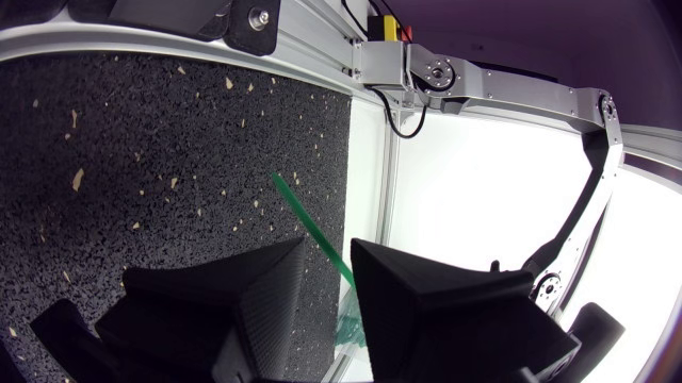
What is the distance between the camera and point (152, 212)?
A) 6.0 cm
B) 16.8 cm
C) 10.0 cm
C

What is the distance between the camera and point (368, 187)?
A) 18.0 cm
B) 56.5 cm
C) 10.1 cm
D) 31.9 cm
B

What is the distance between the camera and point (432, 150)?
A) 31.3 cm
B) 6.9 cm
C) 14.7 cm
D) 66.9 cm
D

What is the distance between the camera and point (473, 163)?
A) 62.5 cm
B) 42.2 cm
A

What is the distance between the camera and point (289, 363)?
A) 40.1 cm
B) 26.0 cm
B

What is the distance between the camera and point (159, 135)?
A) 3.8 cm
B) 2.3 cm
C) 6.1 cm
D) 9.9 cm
D

